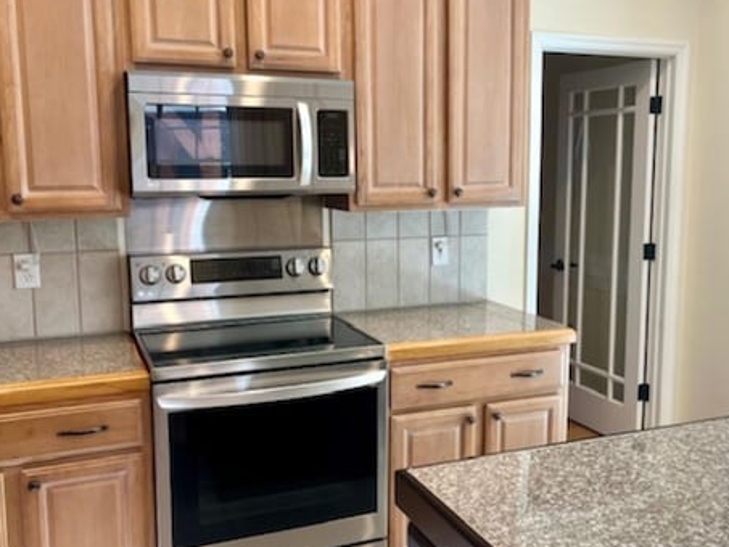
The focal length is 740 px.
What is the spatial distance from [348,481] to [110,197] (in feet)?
3.91

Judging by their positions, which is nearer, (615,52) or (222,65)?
(222,65)

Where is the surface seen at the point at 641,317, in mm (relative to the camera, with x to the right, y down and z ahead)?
(1424, 228, 3741)

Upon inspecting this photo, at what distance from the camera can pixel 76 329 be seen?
105 inches

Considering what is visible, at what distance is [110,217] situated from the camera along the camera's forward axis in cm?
253

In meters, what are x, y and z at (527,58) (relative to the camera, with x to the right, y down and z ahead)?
(0.63, -0.83, 2.82)

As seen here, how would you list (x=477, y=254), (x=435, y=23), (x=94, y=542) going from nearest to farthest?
(x=94, y=542) → (x=435, y=23) → (x=477, y=254)

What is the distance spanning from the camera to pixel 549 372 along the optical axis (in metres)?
2.71

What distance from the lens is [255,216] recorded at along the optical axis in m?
2.83

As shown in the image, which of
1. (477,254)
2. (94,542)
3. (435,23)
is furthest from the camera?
(477,254)

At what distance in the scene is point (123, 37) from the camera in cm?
232

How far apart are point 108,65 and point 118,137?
0.22 m

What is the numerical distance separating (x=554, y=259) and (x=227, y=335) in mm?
2467

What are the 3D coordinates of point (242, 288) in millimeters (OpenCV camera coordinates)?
(-456, 57, 2804)

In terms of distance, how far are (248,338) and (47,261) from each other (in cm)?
75

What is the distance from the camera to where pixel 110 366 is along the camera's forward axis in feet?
7.48

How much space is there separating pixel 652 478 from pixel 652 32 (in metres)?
2.68

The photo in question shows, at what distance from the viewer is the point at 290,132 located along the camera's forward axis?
8.12 ft

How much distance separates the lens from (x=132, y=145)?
7.51 ft

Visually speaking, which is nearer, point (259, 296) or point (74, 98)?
point (74, 98)

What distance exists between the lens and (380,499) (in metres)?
2.51

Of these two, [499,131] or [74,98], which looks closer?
[74,98]

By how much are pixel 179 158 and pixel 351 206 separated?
24.5 inches
